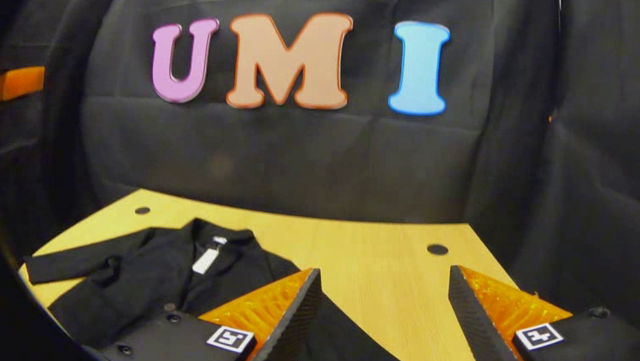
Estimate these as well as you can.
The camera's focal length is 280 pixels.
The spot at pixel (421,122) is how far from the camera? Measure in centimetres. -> I'd estimate 73 centimetres.
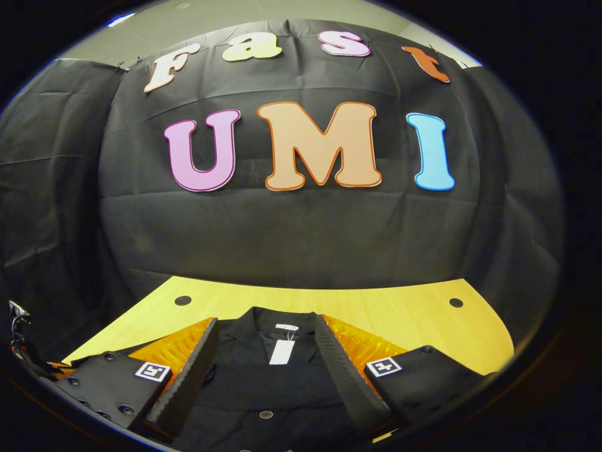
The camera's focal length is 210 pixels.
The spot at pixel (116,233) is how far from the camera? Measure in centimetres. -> I'd estimate 65 centimetres.
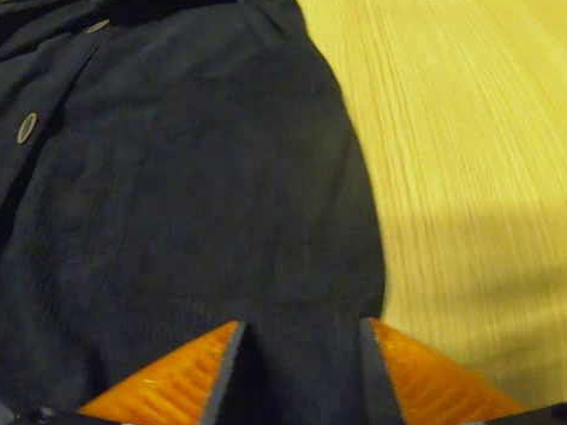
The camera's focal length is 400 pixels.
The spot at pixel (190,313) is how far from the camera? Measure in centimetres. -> I'd estimate 15 centimetres.
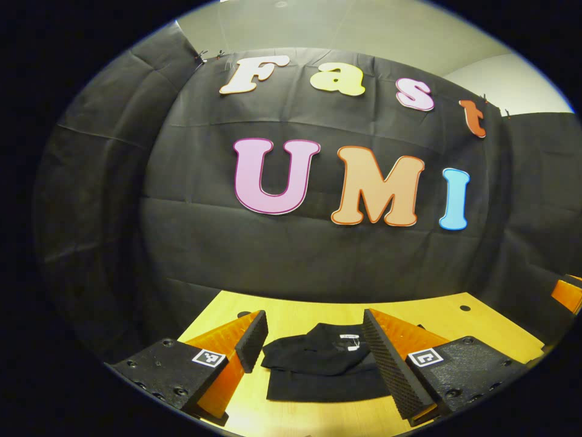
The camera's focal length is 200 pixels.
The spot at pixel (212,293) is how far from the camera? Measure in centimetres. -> I'd estimate 65 centimetres.
